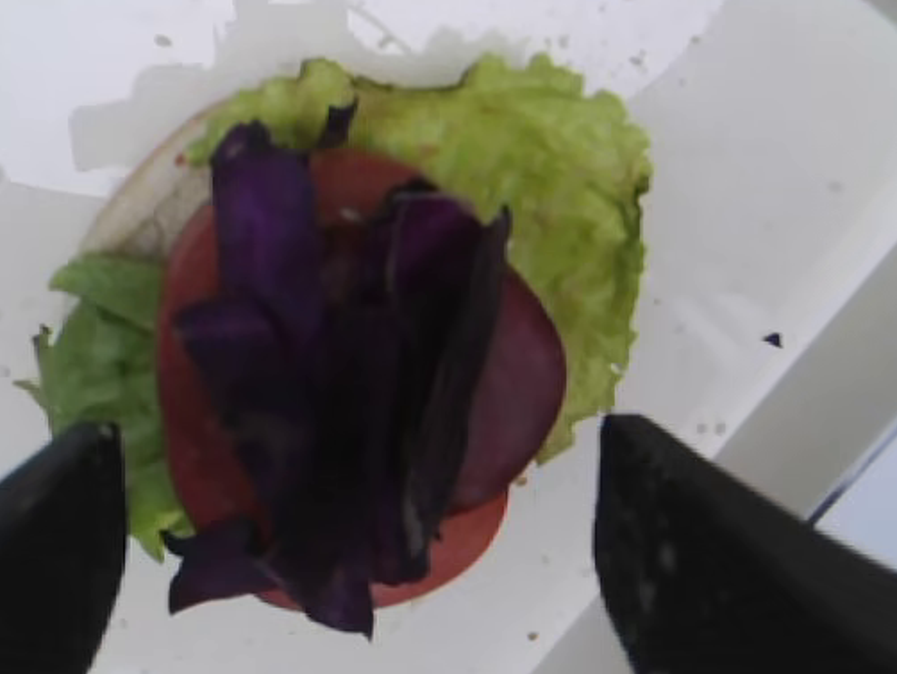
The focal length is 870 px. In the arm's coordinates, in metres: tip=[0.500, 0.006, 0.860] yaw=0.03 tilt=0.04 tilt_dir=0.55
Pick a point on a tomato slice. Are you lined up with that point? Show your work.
Tomato slice: pixel (490, 408)
Spot straight below the gripper: (358, 432)
Gap right in the image ≈ 0.025 m
Gap up in the image ≈ -0.007 m (measured in the arm's xy plane; from this camera angle, the point appears above the landing spot)
Image right, in the arm's axes = (cos(yaw), sin(yaw)) = (cos(0.03), sin(0.03)) = (1.000, 0.030)
Image up, in the arm's axes = (-sin(yaw), cos(yaw)) = (-0.030, 1.000)
Move = gap right × image right + gap up × image up = 0.025 × (1.000, 0.030) + (-0.007) × (-0.030, 1.000) = (0.025, -0.006) m
Target = tip + move = (0.500, 0.006) + (0.025, -0.006) = (0.525, 0.000) m
Distance to move = √(0.025² + (-0.006)²) = 0.026 m
Lined up (within 0.02 m)? 0.026 ≥ 0.02, so no
